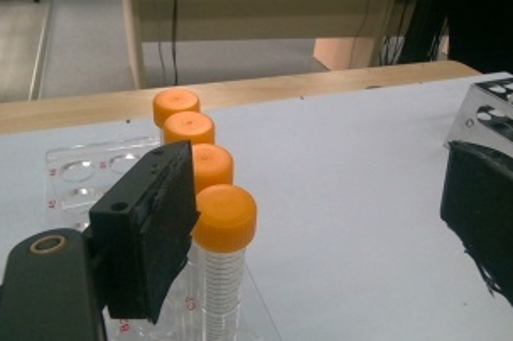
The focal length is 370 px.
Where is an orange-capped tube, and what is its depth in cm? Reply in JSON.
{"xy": [188, 125], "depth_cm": 14.9}
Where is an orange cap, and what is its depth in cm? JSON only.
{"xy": [223, 232], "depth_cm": 11.1}
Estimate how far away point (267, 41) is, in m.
2.601
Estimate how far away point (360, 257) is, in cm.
26.2
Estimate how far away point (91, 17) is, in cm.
261.3
